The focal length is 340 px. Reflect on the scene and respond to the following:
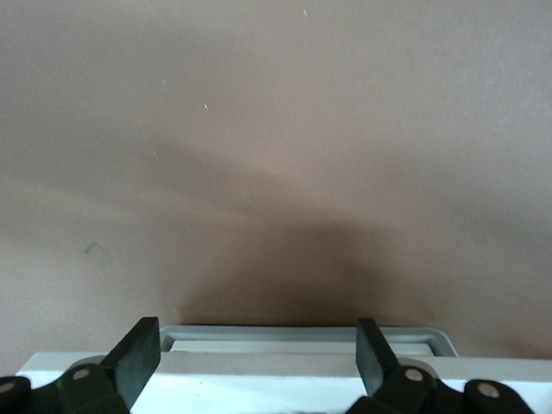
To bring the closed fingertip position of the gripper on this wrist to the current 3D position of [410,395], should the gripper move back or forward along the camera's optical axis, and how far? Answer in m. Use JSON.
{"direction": "back", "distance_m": 0.069}

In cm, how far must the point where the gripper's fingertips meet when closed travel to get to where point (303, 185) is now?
14.2

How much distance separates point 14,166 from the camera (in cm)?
29.0

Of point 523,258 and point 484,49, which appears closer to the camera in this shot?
point 484,49

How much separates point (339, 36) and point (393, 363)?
20.5 centimetres

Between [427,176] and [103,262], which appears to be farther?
[103,262]

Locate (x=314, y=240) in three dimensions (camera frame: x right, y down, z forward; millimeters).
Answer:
(31, 26, 296)

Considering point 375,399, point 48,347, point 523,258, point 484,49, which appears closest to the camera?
point 375,399

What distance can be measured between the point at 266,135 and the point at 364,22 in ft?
0.336

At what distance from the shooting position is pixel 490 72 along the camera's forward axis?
0.228 m

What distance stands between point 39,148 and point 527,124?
0.385 meters

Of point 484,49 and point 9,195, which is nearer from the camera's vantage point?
point 484,49

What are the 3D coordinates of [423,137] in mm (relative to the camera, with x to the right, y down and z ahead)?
(108, -55, 250)

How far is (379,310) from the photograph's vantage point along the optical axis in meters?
0.323

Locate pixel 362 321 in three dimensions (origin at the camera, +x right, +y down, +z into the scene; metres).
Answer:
(0.037, 0.049, 0.147)

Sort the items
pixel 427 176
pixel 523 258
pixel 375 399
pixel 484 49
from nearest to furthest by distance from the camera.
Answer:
pixel 375 399, pixel 484 49, pixel 427 176, pixel 523 258

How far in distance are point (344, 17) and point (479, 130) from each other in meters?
0.127

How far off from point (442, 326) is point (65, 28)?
0.407 metres

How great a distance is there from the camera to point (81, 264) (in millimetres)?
330

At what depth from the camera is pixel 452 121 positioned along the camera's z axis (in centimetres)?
24.3

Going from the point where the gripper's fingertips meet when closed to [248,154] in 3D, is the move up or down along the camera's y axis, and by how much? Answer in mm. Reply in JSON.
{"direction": "up", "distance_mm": 107}

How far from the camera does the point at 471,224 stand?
27.6 cm

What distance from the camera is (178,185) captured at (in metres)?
0.285

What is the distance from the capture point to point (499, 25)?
0.215 meters

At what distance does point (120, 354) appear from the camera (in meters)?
0.116

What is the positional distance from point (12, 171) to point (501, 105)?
40.0 cm

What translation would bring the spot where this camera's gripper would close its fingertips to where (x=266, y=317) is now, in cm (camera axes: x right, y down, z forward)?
(-0.2, 4.6, 17.4)
